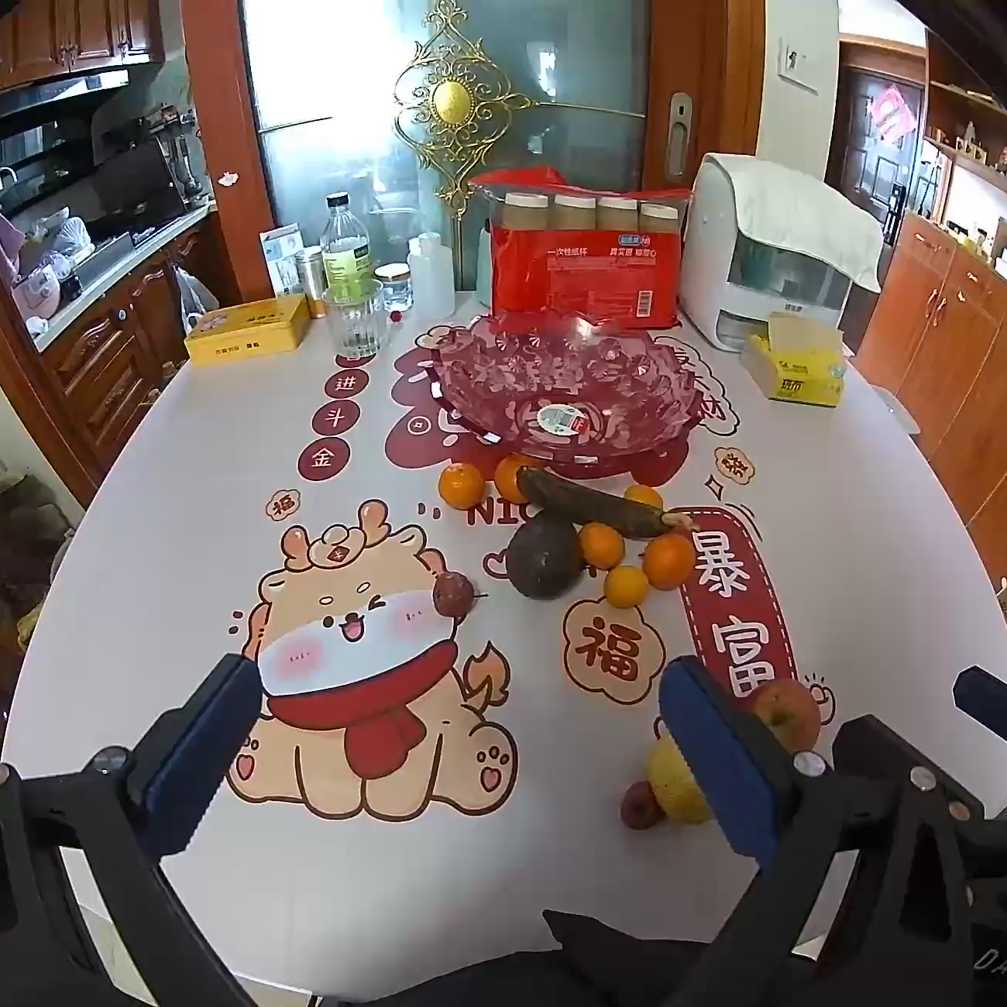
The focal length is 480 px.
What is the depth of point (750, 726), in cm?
7.5
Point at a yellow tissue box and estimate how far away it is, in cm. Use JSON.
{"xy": [262, 327], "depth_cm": 59.5}
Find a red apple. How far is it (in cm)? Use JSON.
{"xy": [782, 704], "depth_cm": 24.2}
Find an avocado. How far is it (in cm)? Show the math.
Pixel: (541, 557)
Endpoints: (513, 585), (575, 529)
Apparent size = sqrt((575 - 513)**2 + (585 - 529)**2) = 84 px
Real size ~ 6.3 cm
Depth = focal length * real size / apparent size = 480 * 6.3 / 84 = 36.0 cm
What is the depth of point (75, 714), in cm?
29.8
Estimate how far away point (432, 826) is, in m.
0.261
